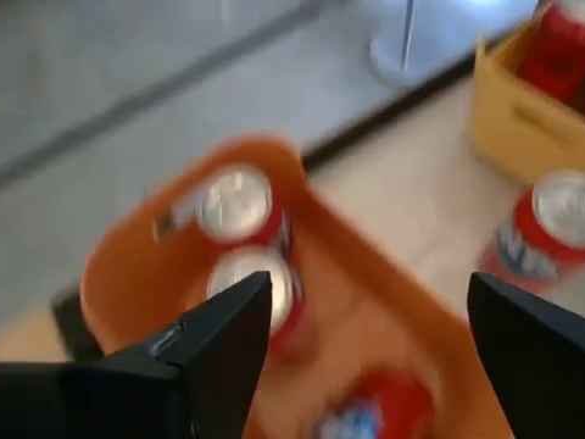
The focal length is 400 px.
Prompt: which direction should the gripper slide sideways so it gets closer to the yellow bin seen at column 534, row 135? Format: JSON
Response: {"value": "right"}

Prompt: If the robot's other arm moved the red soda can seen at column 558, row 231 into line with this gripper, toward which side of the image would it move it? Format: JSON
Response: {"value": "left"}

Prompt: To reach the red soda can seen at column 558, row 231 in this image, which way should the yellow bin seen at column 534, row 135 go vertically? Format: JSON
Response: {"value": "down"}

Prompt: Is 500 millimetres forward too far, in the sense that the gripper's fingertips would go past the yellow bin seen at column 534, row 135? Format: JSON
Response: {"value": true}

